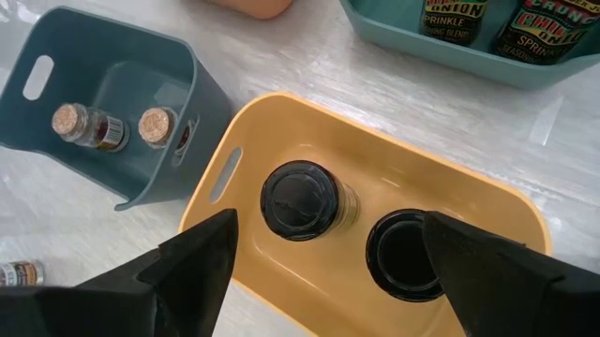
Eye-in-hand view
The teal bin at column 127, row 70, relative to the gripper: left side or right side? left
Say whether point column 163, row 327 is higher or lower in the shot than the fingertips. lower
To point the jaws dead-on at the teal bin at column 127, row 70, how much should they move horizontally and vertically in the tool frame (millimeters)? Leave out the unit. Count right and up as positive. [-212, 40]
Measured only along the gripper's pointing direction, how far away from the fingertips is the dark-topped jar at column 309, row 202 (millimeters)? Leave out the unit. 47
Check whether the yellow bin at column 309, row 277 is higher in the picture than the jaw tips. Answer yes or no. no
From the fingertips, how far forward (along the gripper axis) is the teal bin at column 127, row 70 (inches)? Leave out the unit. 11
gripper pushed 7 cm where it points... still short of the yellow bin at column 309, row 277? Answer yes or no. yes
